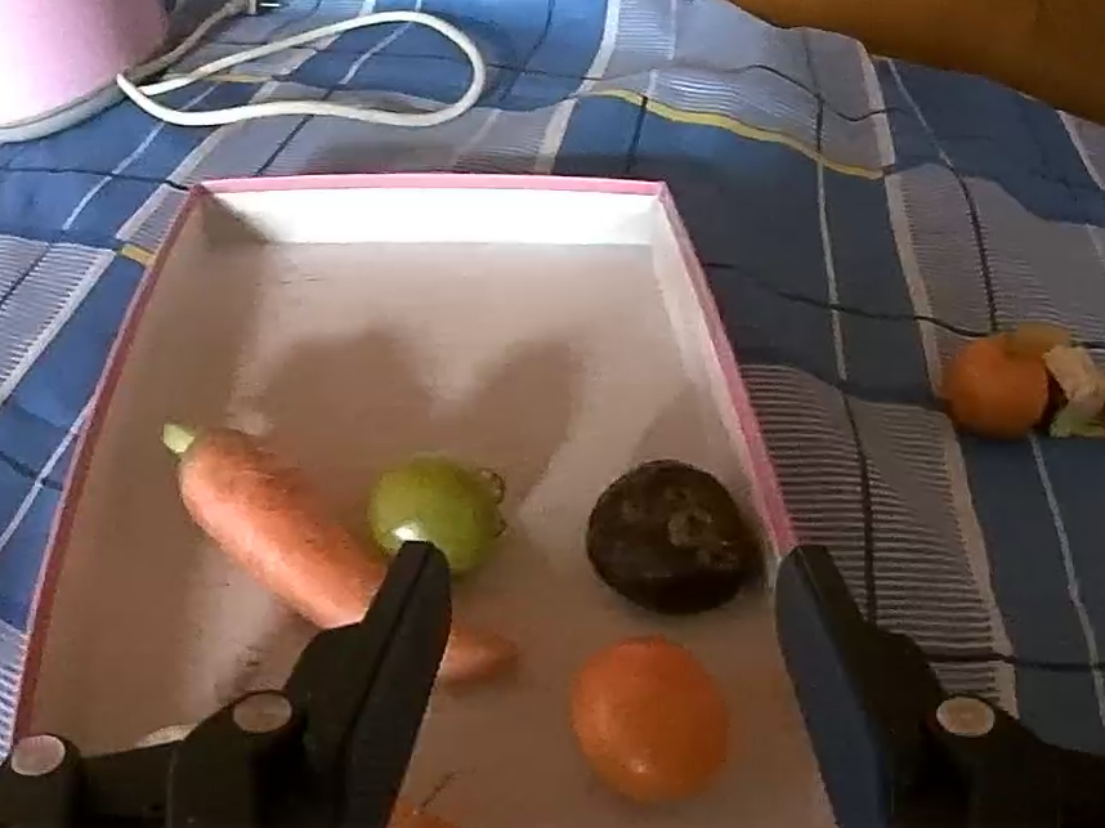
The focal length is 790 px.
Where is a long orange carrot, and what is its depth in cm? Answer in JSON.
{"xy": [289, 529], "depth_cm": 17.8}
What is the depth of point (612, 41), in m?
0.457
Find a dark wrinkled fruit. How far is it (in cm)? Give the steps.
Position in the image: (672, 540)
Edge pixels: (623, 476), (716, 607)
Apparent size = sqrt((716 - 623)^2 + (607 - 476)^2) = 161 px
Physical size: about 4.2 cm
Depth = focal length * physical size / apparent size = 790 * 4.2 / 161 = 20.6 cm
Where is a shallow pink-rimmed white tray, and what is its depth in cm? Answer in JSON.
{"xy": [707, 317], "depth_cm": 25.4}
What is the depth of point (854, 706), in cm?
7.9
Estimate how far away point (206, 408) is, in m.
0.232
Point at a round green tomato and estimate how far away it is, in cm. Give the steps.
Position in the image: (435, 511)
Edge pixels: (371, 493), (502, 533)
Apparent size = sqrt((502 - 371)^2 + (533 - 493)^2) = 137 px
Physical size: about 3.5 cm
Depth = focal length * physical size / apparent size = 790 * 3.5 / 137 = 20.2 cm
